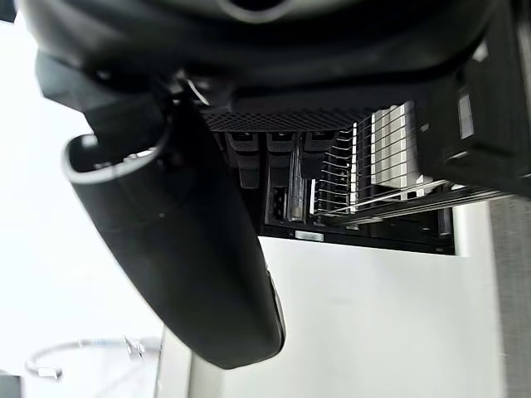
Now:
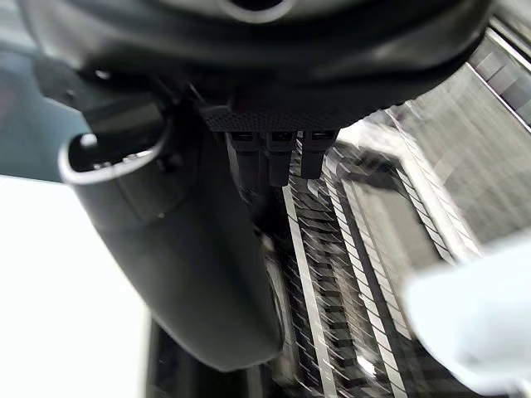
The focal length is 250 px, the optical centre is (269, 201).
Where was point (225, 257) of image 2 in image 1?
on the gripper
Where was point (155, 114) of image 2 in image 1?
on the gripper
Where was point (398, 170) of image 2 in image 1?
hidden
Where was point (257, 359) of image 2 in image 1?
on the gripper
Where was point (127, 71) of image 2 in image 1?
on the gripper
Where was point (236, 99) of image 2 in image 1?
on the gripper
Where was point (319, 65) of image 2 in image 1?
on the gripper
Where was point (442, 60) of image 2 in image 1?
on the gripper
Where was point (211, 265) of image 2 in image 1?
on the gripper
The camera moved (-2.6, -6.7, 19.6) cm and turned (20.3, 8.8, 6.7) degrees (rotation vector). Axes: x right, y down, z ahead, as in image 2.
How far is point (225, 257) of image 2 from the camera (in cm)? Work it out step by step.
Same point in image 1: it moves with the camera, so can't triangulate
Depth ≈ 6.3 cm
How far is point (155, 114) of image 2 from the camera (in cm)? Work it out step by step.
Same point in image 1: it moves with the camera, so can't triangulate
Depth ≈ 5.0 cm
